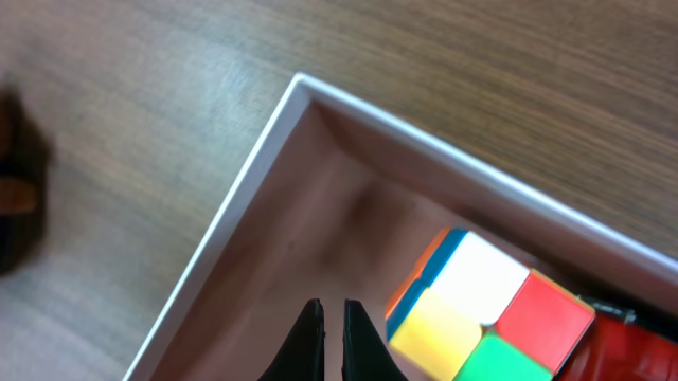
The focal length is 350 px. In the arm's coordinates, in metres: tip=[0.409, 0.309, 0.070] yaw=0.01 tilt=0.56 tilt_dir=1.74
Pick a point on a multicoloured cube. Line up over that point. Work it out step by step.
Multicoloured cube: pixel (487, 311)
Going straight down, the gripper lands at: (352, 277)
Error right in the image ≈ 0.049 m
Error up in the image ≈ -0.003 m
Image right, in the arm's axes = (cos(yaw), sin(yaw)) = (cos(0.01), sin(0.01)) = (1.000, 0.010)
Image up, in the arm's axes = (-sin(yaw), cos(yaw)) = (-0.010, 1.000)
Move = error right × image right + error up × image up = 0.049 × (1.000, 0.010) + (-0.003) × (-0.010, 1.000) = (0.049, -0.003) m
Goal = tip + move = (0.409, 0.309) + (0.049, -0.003) = (0.458, 0.306) m
Length of the move = √(0.049² + (-0.003)²) = 0.049 m
Lined up to begin with (within 0.02 m)? 0.049 ≥ 0.02, so no
